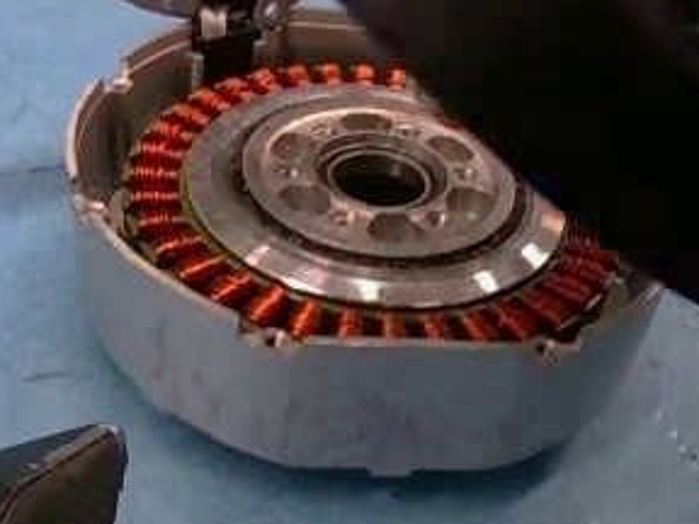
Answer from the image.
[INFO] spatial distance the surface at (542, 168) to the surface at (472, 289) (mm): 48
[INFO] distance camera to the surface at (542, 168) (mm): 85
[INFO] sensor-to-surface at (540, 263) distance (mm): 137
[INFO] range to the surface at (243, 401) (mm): 122
